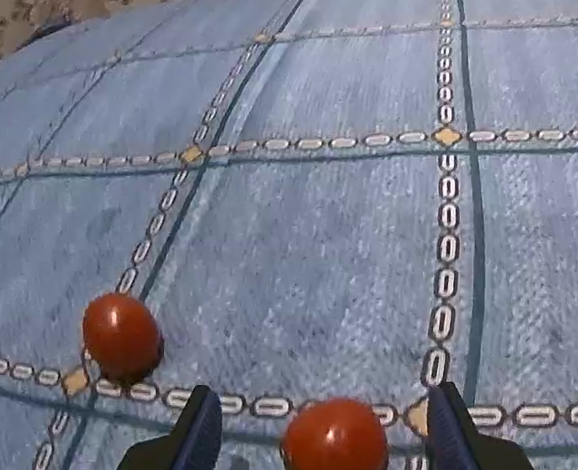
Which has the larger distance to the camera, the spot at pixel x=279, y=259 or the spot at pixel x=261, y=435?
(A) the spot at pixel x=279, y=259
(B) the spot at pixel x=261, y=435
A
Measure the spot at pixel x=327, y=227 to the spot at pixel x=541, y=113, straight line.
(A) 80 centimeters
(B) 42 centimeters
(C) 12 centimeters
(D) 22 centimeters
C
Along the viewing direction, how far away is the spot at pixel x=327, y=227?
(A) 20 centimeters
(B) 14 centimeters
A
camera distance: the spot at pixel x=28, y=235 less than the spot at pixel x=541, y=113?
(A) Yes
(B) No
B
